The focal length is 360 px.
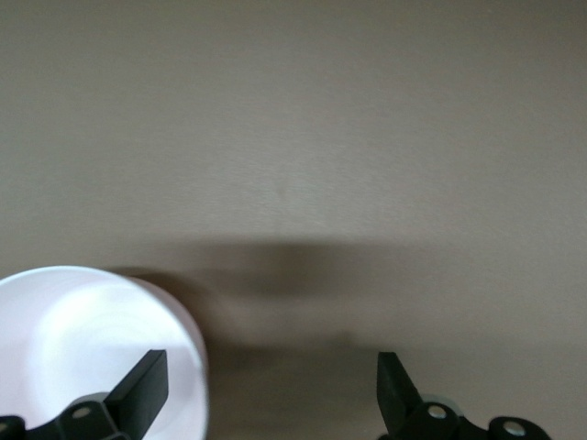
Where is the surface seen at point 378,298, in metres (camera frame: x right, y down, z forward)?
(0.045, 0.041, 0.196)

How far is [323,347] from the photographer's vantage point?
0.642 ft

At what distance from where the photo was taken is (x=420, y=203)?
0.197m

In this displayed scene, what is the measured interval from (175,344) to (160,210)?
0.074m

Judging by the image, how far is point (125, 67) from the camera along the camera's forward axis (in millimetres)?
196

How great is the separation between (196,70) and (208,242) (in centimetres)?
9.6

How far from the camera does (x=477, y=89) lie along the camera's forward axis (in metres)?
0.199

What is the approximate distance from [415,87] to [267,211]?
10.8 centimetres

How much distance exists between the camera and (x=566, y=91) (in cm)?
19.9

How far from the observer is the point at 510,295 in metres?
0.197

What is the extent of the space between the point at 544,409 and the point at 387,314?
103 millimetres

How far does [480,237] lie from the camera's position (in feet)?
0.648

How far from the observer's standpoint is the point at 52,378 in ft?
0.630

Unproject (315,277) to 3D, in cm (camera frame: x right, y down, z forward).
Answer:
(1.1, 2.9, 19.6)

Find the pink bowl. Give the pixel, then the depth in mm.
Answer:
(82, 338), 193 mm
